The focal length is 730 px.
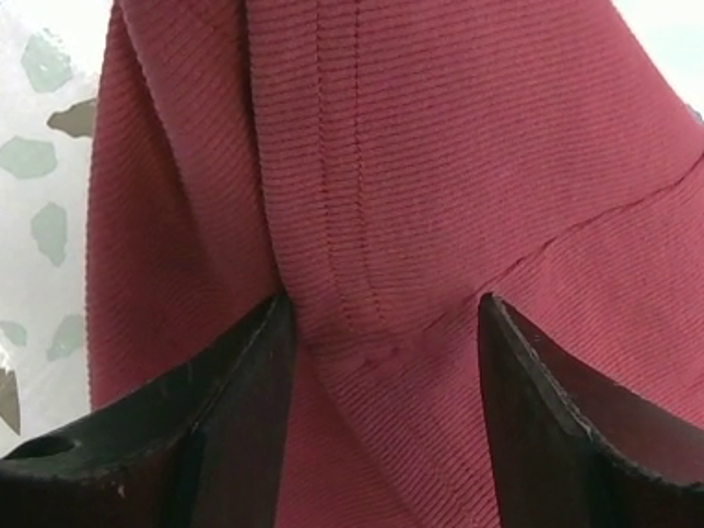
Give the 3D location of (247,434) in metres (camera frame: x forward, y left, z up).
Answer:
(0.102, 0.014, -0.023)

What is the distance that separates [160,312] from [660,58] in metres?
0.181

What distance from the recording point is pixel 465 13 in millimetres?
119

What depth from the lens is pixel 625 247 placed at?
16.2 centimetres

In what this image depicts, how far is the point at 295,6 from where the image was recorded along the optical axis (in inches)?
4.13

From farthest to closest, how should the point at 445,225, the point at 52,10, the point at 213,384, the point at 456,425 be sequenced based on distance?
the point at 52,10, the point at 456,425, the point at 445,225, the point at 213,384

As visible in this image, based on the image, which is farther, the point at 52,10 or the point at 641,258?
the point at 52,10

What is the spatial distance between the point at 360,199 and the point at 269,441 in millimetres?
43

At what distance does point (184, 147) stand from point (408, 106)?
37mm

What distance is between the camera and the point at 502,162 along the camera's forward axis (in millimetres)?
137

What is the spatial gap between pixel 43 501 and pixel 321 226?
8.5 cm

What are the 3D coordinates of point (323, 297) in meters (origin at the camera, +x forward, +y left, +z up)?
(0.138, 0.005, -0.006)

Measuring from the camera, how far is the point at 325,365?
5.96 inches

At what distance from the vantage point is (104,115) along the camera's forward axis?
0.413 ft

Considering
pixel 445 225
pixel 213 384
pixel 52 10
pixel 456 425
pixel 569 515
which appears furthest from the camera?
pixel 52 10

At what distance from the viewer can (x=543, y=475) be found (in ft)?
0.291

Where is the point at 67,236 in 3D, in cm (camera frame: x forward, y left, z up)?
(20.5, 7.8, 0.8)

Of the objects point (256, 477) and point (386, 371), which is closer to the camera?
point (256, 477)

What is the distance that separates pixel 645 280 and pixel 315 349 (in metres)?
0.079

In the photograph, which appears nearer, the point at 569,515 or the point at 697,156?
the point at 569,515

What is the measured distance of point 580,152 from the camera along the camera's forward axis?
0.479 feet

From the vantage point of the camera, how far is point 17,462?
0.225 ft

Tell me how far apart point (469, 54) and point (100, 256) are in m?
0.079
